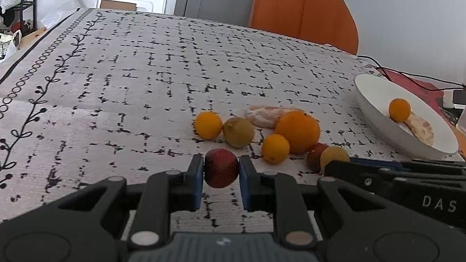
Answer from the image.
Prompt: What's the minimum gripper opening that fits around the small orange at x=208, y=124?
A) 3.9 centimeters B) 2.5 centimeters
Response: B

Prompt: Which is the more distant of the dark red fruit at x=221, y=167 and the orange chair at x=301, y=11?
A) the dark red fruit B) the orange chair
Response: B

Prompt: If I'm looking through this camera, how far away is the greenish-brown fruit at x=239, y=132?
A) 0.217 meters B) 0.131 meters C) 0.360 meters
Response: A

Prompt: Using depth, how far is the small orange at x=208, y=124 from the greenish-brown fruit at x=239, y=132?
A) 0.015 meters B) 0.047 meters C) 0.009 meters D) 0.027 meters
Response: D

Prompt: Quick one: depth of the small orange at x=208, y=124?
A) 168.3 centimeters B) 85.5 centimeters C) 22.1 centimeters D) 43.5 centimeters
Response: C

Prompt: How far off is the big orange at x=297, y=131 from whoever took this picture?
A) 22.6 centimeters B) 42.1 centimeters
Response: A

